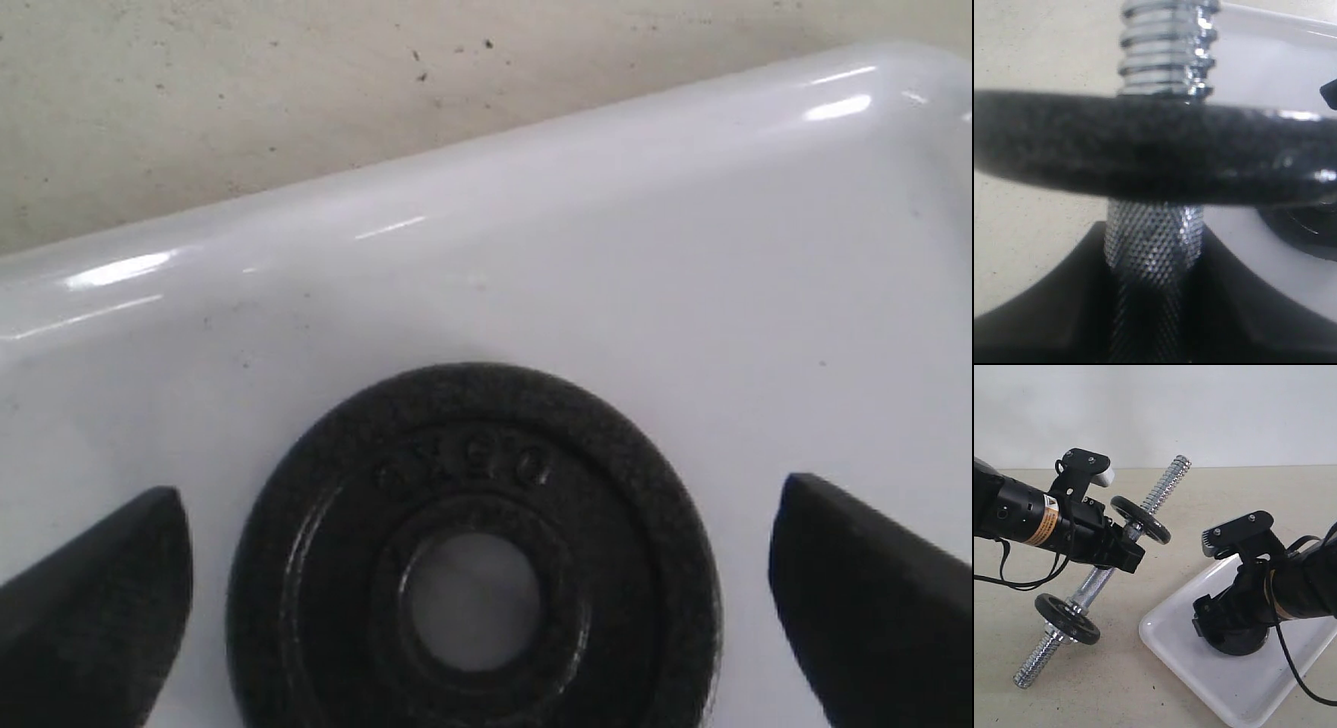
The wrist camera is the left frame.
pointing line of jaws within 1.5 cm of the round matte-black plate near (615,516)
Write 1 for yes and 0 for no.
0

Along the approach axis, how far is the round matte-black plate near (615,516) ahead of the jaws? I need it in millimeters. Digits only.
20

